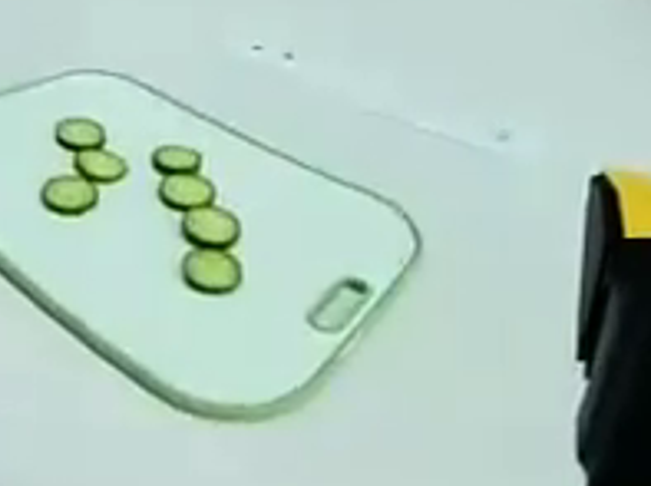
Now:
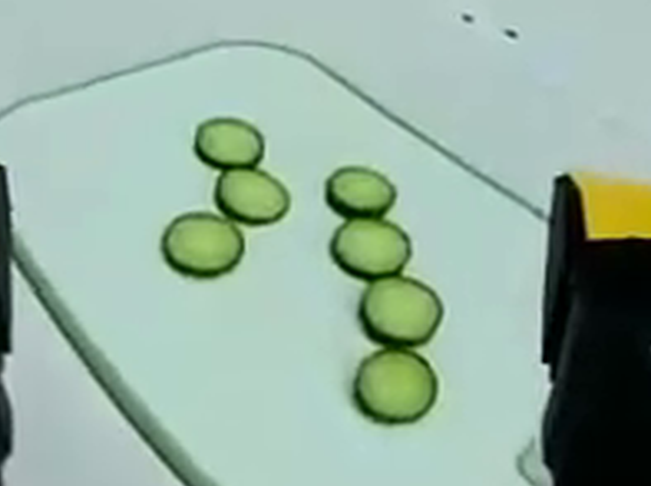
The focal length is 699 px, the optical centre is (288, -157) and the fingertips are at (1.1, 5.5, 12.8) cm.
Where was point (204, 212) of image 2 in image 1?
[68, 175]
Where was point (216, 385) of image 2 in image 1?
[90, 275]
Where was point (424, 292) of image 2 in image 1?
[226, 216]
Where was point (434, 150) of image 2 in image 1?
[227, 132]
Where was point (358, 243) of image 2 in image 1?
[177, 189]
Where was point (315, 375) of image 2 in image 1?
[156, 266]
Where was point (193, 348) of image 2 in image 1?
[69, 254]
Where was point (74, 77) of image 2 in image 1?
out of view
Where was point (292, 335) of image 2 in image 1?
[137, 244]
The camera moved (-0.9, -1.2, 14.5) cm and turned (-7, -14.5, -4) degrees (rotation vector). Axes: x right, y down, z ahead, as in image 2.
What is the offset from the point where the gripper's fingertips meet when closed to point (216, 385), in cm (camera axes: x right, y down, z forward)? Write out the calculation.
Same point in image 1: (90, 275)
Lens distortion: too large to triangulate
Estimated depth: about 18.2 cm
Right of the camera: about -2.4 cm
Down from the camera: about 18.3 cm
Offset = (right, down, depth) - fingertips = (-2.4, 18.3, 18.2) - (1.1, 5.5, 12.8) = (-3.5, 12.8, 5.4) cm
Would the fingertips close on that exact spot? no
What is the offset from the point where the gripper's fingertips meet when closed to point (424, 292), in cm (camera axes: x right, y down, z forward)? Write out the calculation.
Same point in image 1: (226, 216)
Lens distortion: too large to triangulate
Estimated depth: about 22.8 cm
Right of the camera: about 5.3 cm
Down from the camera: about 17.6 cm
Offset = (right, down, depth) - fingertips = (5.3, 17.6, 22.8) - (1.1, 5.5, 12.8) = (4.2, 12.1, 10.0) cm
Would the fingertips close on that exact spot? no
